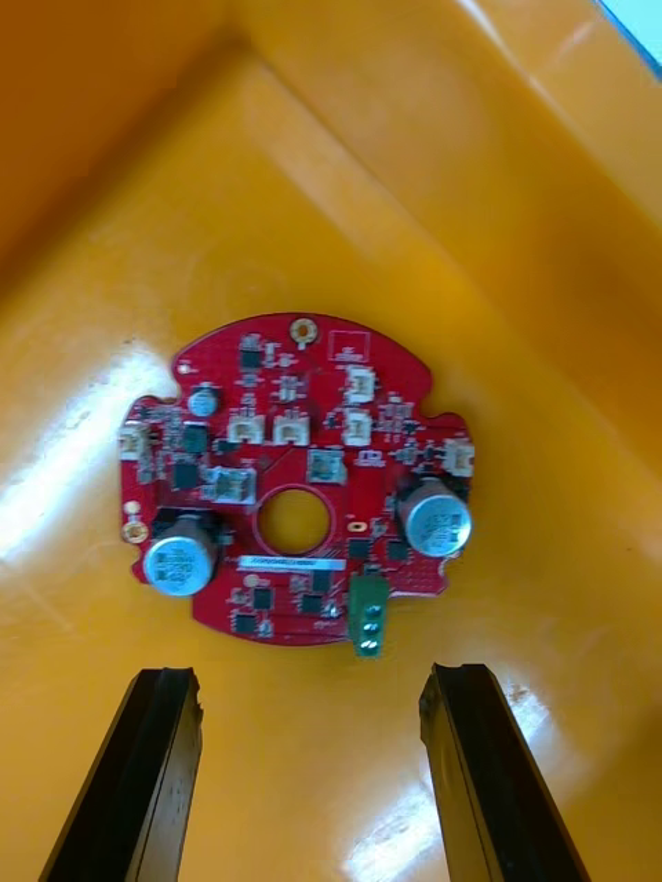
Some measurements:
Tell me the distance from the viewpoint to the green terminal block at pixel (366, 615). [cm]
13.6 cm.
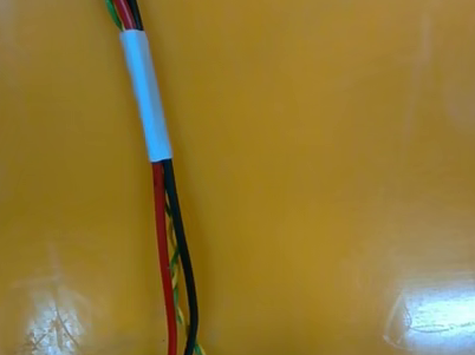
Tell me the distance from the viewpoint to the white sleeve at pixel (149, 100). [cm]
8.7 cm.
